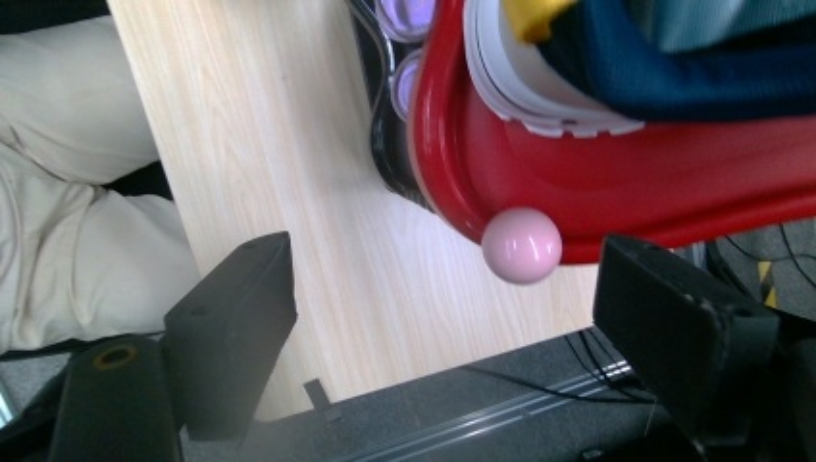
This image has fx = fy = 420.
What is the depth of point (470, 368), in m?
1.30
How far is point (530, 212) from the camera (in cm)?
16.6
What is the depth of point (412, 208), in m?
0.50
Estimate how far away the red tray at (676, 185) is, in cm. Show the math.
Real span ≈ 14.9 cm
Opposite edges: (415, 103), (774, 223)
Apparent span = √((774 − 415)² + (223 − 103)²) = 379 px
Distance = focal length × real span / apparent span = 420 × 14.9 / 379 = 16.5 cm
